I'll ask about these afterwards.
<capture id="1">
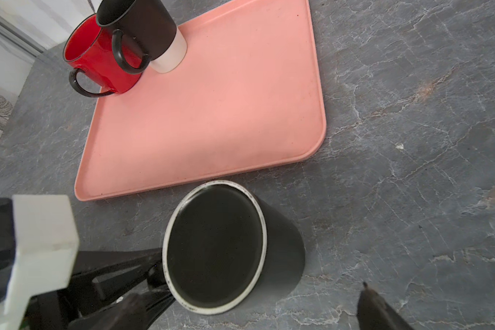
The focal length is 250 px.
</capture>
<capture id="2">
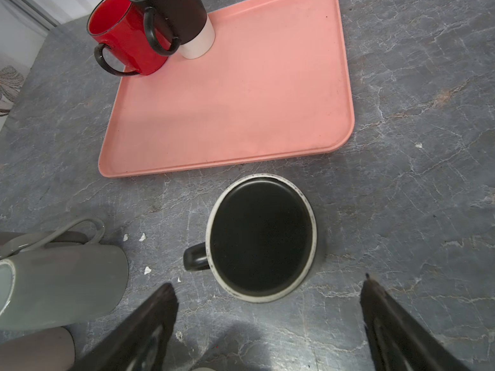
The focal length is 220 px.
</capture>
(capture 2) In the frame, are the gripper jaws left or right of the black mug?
right
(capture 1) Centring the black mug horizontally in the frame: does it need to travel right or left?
right
